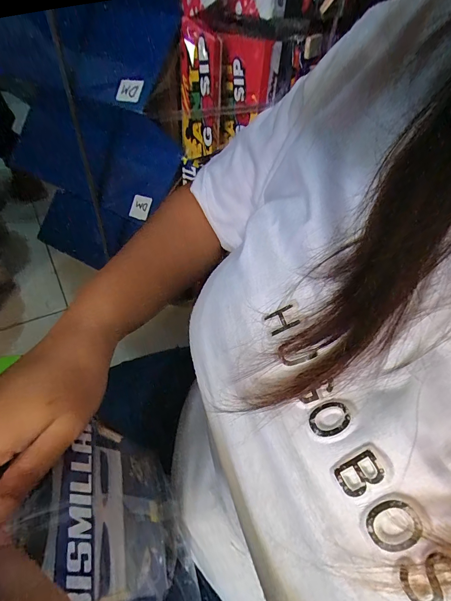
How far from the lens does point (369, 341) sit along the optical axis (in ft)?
0.489

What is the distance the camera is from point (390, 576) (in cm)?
11.3

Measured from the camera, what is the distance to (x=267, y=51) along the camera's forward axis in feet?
1.281

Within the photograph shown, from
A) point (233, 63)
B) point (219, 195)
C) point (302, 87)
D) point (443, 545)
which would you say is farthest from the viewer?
point (233, 63)

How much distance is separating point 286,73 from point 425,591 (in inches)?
19.40

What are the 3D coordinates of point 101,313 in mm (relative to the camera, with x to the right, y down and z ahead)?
(-84, 9, 220)

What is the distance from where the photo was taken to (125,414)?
1.038 feet

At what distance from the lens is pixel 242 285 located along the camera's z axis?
19.0cm

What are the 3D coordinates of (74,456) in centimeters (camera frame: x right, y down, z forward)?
(-9.6, 10.0, 20.7)

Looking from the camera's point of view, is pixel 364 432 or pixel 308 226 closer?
pixel 364 432

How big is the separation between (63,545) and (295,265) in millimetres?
194

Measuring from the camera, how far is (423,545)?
111mm

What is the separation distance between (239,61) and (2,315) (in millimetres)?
594

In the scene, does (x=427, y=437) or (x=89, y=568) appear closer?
(x=427, y=437)

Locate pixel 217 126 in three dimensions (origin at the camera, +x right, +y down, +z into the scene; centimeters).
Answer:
(-1.1, -23.3, 43.5)

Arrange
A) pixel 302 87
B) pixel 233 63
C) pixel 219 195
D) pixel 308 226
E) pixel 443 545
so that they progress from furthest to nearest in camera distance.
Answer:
1. pixel 233 63
2. pixel 219 195
3. pixel 302 87
4. pixel 308 226
5. pixel 443 545

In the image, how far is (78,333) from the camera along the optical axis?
20.6 centimetres

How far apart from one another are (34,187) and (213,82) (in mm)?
676

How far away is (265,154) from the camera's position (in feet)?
0.788

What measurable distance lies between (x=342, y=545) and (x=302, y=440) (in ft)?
0.127

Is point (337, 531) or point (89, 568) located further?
point (89, 568)

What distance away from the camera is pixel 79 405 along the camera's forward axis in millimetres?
188

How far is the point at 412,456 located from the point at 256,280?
4.26 inches
